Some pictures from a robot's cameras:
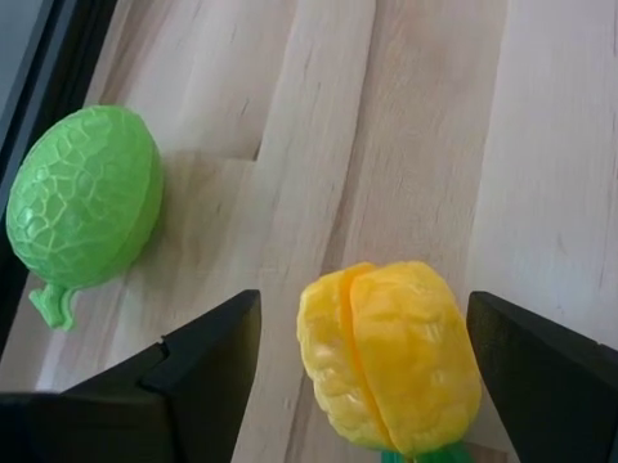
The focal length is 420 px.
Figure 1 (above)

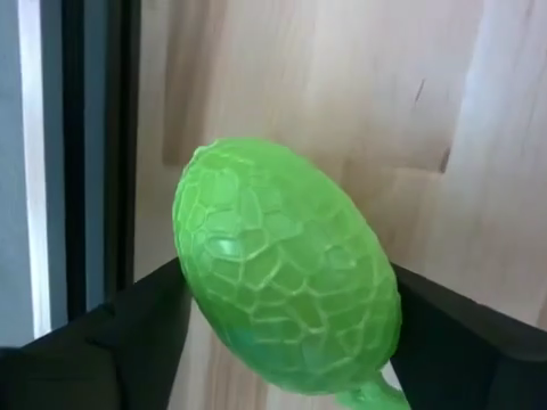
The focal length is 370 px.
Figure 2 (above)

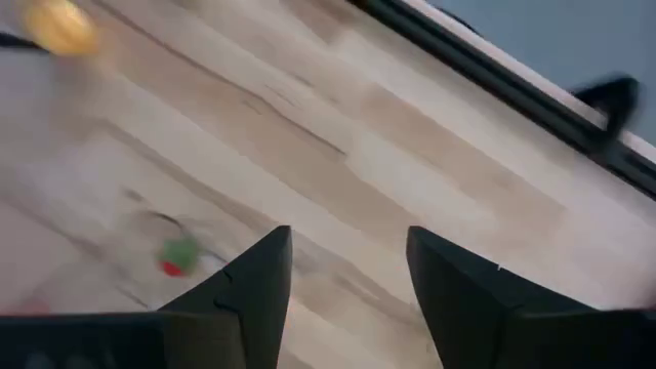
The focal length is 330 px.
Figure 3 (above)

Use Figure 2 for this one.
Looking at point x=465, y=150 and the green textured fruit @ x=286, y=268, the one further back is point x=465, y=150.
